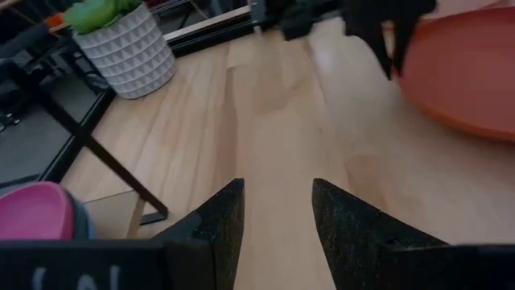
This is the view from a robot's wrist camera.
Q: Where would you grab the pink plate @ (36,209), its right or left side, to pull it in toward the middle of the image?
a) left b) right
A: b) right
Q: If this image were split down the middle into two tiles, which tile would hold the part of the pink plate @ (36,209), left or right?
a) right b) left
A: b) left
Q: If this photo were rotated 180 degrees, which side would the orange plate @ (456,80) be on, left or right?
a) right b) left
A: b) left
